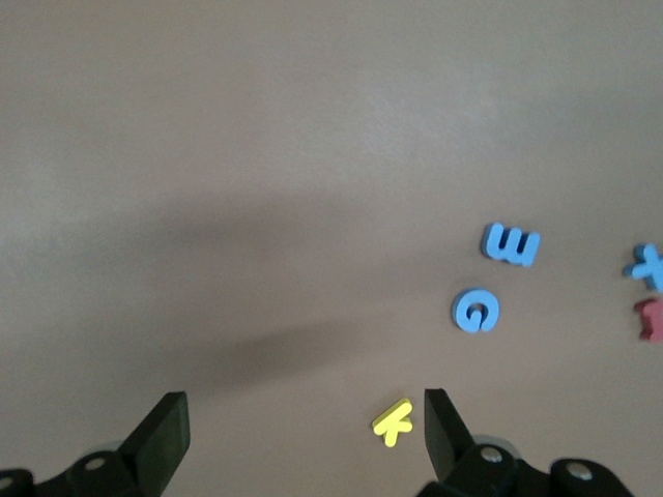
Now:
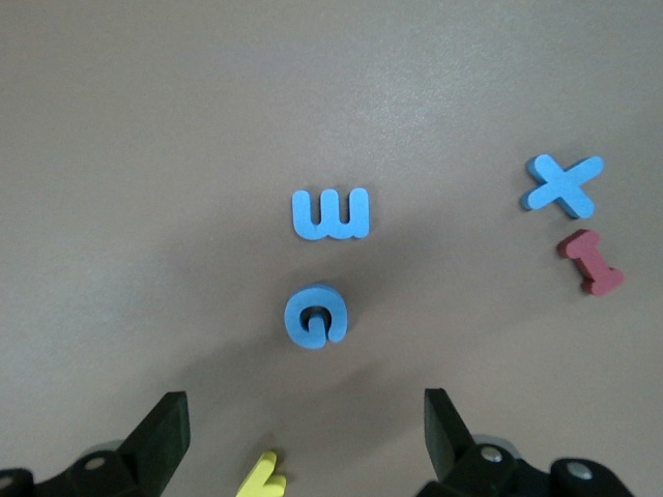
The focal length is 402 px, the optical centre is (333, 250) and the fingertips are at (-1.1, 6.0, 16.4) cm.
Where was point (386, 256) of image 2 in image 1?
[534, 284]
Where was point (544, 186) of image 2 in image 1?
[643, 265]
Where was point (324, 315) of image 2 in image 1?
[483, 311]
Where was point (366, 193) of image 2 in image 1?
[539, 237]
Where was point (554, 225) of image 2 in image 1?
[638, 291]
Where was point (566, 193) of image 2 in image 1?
[655, 273]
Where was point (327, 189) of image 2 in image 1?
[515, 228]
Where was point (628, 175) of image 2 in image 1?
out of view
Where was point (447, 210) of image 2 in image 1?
[579, 263]
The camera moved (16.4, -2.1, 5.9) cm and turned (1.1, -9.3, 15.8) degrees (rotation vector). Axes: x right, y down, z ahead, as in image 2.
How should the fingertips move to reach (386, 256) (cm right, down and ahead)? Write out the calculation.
Match in image 1: (534, 284)
Lens distortion: small
Without the rotation = (534, 284) rotated by (-1.1, 9.3, -15.8) degrees = (626, 224)
Disparity in x = 626 − 386 = 240 px
Pixels from centre = 626 − 333 = 293 px
Depth = (focal length × move right − pixels from centre × move ahead) ÷ disparity = (402 × 16.4 − 293 × 5.9) ÷ 240 = (6592.8 − 1728.7) ÷ 240 = 4864.1 ÷ 240 = 20.3 cm
Right of the camera = (x − centre x) × depth ÷ focal length = (386 − 333) × 20.3 ÷ 402 = 2.7 cm
Down from the camera = (y − centre y) × depth ÷ focal length = (256 − 250) × 20.3 ÷ 402 = 0.3 cm
From the fingertips = (right, down, depth) − fingertips = (2.7, 0.3, 20.3) − (-1.1, 6.0, 16.4) = (3.8, -5.7, 3.9) cm
Between the fingers? no
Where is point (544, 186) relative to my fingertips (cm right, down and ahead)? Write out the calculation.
Match in image 1: (643, 265)
Lens distortion: small
Without the rotation = (643, 265) rotated by (-1.1, 9.3, -15.8) degrees = (754, 167)
Disparity in x = 754 − 544 = 210 px
Pixels from centre = 754 − 333 = 421 px
Depth = (focal length × move right − pixels from centre × move ahead) ÷ disparity = (402 × 16.4 − 421 × 5.9) ÷ 210 = (6592.8 − 2483.9) ÷ 210 = 4108.9 ÷ 210 = 19.6 cm
Right of the camera = (x − centre x) × depth ÷ focal length = (544 − 333) × 19.6 ÷ 402 = 10.3 cm
Down from the camera = (y − centre y) × depth ÷ focal length = (186 − 250) × 19.6 ÷ 402 = -3.1 cm
From the fingertips = (right, down, depth) − fingertips = (10.3, -3.1, 19.6) − (-1.1, 6.0, 16.4) = (11.4, -9.1, 3.2) cm
Between the fingers? no
